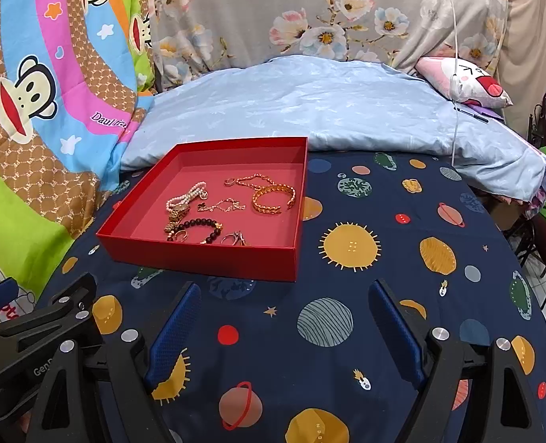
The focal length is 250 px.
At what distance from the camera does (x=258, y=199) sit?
1.115 ft

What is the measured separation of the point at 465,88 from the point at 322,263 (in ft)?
3.180

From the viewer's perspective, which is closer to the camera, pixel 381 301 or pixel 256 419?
pixel 381 301

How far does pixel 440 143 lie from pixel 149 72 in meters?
1.041

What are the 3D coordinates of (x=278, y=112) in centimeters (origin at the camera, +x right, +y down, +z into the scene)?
(1.1, -24.8, 52.2)

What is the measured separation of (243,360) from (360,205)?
0.237 m

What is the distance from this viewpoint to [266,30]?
2.831 ft

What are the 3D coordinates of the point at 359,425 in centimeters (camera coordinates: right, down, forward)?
(6.2, 15.4, 12.9)

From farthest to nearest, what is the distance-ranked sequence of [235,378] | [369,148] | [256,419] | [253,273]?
[369,148], [253,273], [235,378], [256,419]

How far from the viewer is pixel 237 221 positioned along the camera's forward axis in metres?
0.313

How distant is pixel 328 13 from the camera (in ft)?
2.515

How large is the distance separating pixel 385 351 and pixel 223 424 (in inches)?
5.73

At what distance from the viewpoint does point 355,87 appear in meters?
0.724

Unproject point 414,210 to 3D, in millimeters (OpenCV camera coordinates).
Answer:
(194, -15, 298)

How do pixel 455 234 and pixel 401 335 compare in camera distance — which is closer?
pixel 401 335

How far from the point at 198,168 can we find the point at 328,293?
32.4cm

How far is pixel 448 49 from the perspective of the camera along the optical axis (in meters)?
0.715

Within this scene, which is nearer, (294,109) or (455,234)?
(455,234)

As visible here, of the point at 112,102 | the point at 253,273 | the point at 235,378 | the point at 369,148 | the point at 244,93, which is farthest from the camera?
the point at 244,93

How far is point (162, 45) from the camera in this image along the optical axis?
2.798 ft

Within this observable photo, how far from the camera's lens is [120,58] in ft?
1.827

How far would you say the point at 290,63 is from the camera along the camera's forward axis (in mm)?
936

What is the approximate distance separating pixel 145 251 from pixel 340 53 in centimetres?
116.2
